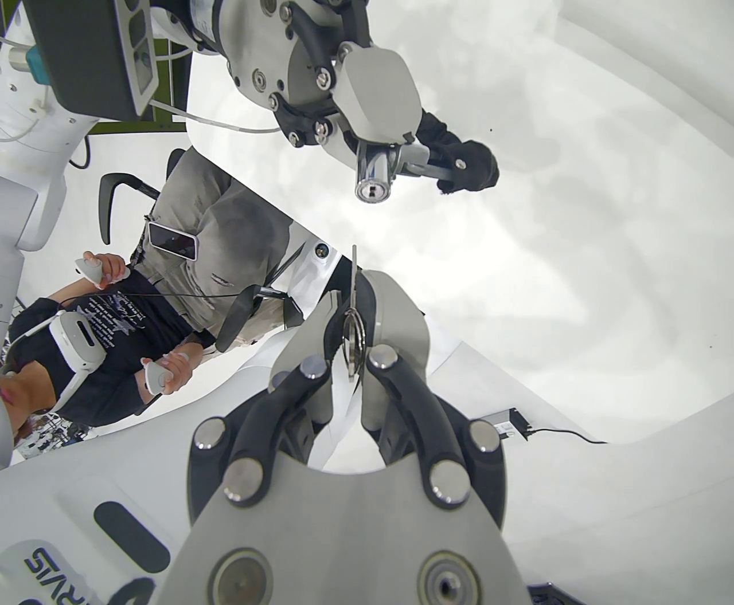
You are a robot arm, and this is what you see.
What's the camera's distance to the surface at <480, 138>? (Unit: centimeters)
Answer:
about 33.0 centimetres
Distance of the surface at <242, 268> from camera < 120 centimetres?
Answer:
yes
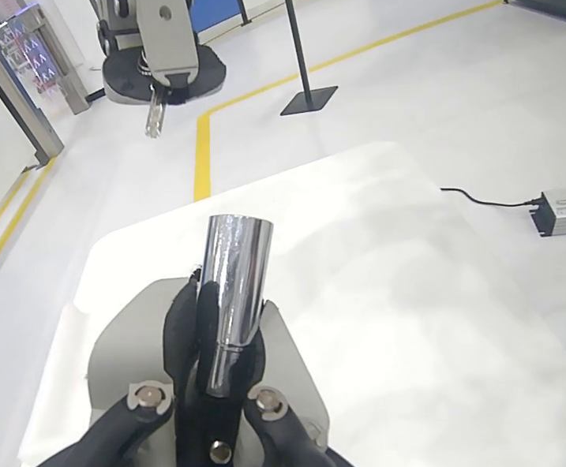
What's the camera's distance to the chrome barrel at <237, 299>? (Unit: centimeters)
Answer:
about 10.7 centimetres
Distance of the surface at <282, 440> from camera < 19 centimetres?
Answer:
yes
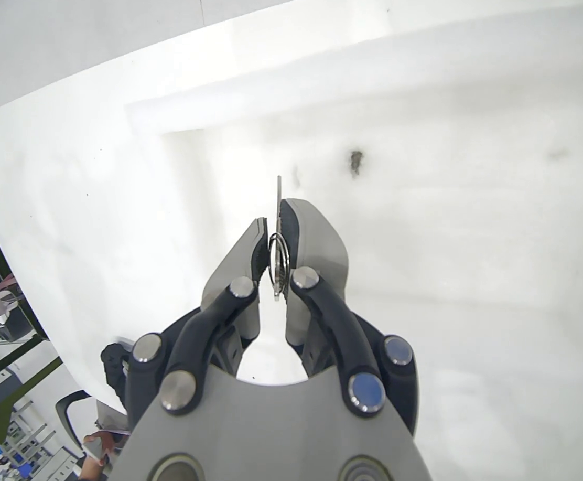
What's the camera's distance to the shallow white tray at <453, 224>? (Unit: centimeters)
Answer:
about 13.6 centimetres
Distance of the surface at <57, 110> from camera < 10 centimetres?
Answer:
no
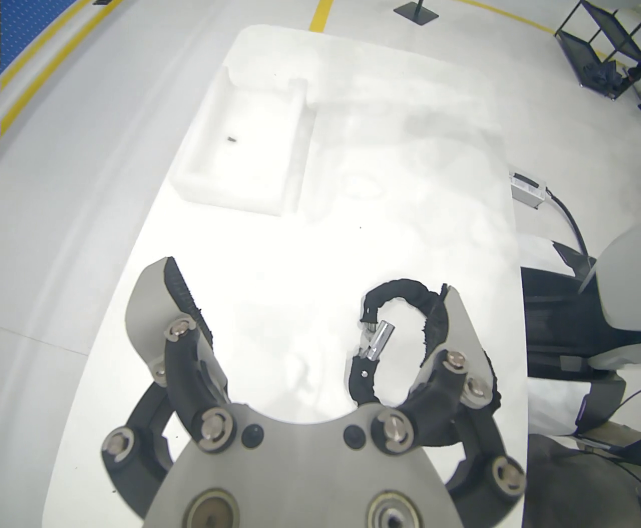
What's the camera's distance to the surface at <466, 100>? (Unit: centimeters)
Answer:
about 48.9 centimetres
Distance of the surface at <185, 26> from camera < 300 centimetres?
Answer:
yes
